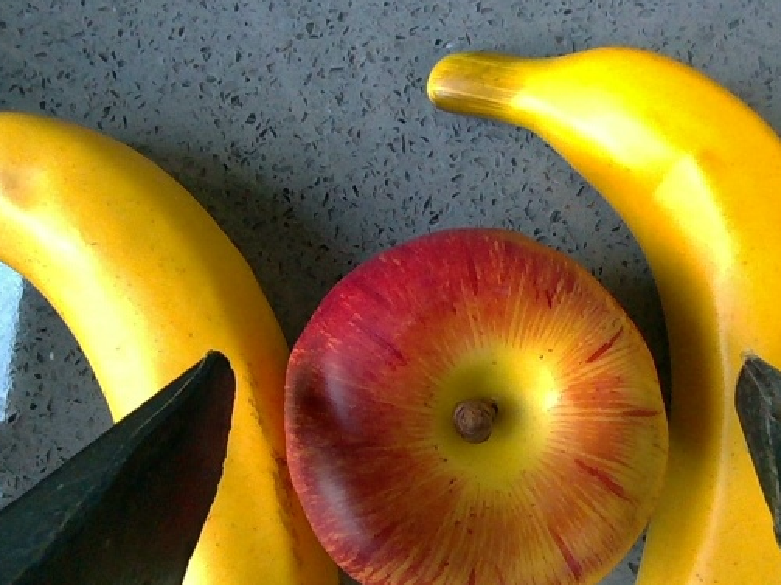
| finger alignment to the table banana at <725, 216> (inches) | 2 to the right; 0 up |
